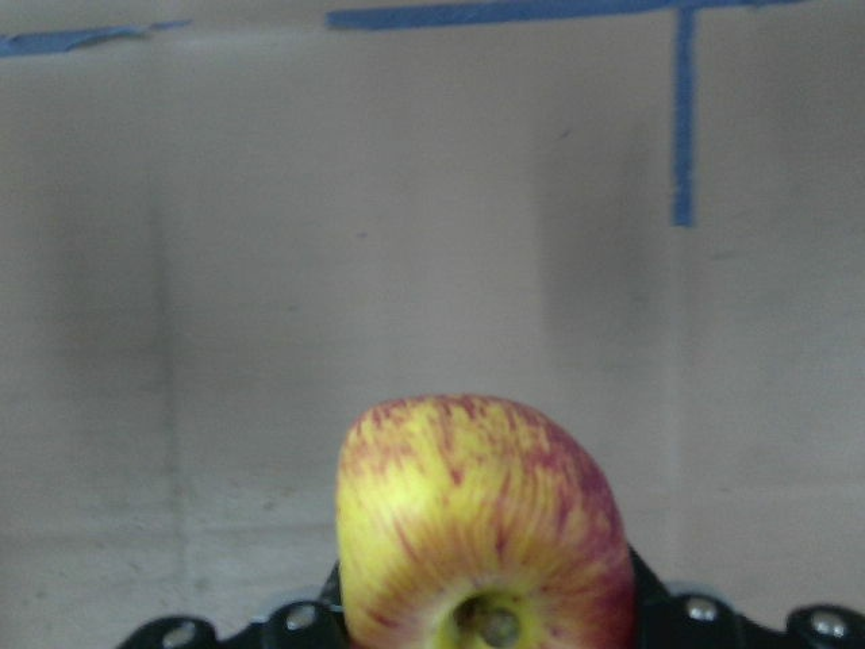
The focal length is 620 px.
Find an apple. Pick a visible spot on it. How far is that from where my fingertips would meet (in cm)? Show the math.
Where the fingertips would meet: at (483, 555), depth ≈ 16.0 cm
Apple: at (481, 534), depth ≈ 9.9 cm
Forward = object depth − fingertip depth = 9.9 − 16.0 = -6.1 cm
Right of the fingertips ≈ -0.4 cm
Down from the fingertips ≈ -2.6 cm
Total distance = √(forward² + right² + down²) = √((-6.1)² + (-0.4)² + (-2.6)²) = 6.6 cm
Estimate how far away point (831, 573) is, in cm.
32.1
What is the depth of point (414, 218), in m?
0.305
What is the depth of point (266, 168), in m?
0.302
